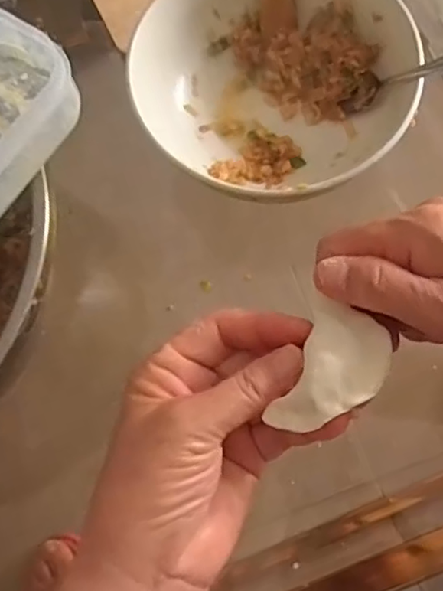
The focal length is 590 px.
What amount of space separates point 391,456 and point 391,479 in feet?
0.092

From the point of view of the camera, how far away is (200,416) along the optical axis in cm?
23.7

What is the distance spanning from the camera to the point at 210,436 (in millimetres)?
238

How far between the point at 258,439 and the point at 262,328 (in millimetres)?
52

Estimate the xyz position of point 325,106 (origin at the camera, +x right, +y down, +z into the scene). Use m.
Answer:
(0.073, -0.133, 0.404)

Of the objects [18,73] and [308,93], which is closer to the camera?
[18,73]

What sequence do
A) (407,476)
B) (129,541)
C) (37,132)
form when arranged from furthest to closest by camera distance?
(407,476)
(37,132)
(129,541)

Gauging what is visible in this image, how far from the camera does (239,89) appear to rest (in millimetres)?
423

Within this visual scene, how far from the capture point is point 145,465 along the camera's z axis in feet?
0.758

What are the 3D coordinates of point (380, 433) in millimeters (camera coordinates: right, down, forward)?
(201, 173, 734)

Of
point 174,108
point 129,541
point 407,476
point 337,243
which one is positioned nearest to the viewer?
point 129,541

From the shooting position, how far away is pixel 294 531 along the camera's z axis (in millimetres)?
733

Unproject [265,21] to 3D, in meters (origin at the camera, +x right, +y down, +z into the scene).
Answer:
(0.031, -0.194, 0.409)

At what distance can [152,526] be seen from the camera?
0.750 feet

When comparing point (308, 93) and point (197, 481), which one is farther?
point (308, 93)

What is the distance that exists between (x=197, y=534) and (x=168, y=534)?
0.053ft

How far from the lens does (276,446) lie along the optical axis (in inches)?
10.65

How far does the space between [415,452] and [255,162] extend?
480mm

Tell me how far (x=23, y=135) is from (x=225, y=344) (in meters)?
0.136

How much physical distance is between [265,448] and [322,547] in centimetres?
53.1

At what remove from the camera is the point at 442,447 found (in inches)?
27.83

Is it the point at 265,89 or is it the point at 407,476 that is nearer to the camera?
the point at 265,89

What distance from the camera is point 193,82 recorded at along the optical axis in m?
0.421
